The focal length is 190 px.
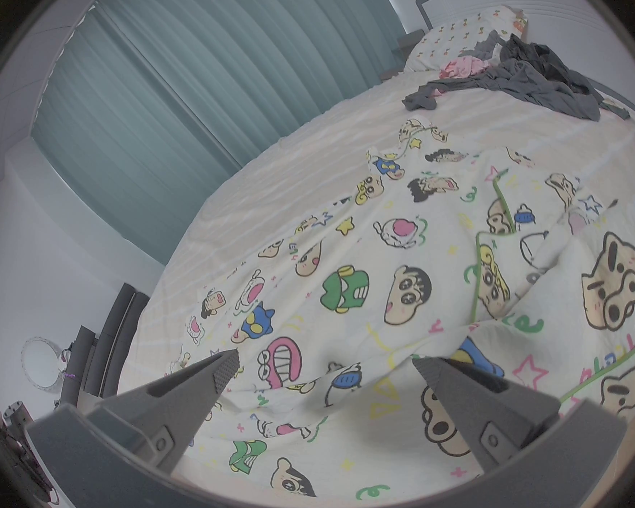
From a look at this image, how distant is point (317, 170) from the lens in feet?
1.307

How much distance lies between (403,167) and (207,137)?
1.573m

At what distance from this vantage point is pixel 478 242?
0.108 metres

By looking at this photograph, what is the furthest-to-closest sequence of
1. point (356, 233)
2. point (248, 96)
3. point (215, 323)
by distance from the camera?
1. point (248, 96)
2. point (215, 323)
3. point (356, 233)

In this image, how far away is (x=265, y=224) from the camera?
37.4 cm

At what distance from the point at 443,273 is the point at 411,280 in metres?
0.025

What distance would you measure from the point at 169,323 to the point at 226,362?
1.518ft

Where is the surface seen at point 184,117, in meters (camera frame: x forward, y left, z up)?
(1.038, 1.012, 1.037)

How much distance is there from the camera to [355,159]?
1.094 feet

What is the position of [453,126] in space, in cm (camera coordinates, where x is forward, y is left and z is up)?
(24.0, -23.5, 22.4)

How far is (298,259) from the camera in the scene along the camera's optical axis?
0.230 meters

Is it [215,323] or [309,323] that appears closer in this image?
[309,323]

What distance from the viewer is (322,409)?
4.06 inches

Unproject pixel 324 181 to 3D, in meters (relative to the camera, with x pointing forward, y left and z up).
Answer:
(0.338, -0.013, 0.135)

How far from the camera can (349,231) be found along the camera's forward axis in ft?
0.700

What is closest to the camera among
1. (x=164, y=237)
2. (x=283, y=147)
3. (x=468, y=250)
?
(x=468, y=250)

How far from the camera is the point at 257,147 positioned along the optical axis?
132.2cm

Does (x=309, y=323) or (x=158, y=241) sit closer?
(x=309, y=323)

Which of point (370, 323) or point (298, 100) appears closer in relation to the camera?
point (370, 323)

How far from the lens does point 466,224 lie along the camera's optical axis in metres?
0.136

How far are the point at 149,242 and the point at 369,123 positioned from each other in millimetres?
2403

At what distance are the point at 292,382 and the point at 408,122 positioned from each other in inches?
15.21

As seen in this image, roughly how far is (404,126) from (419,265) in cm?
25.5
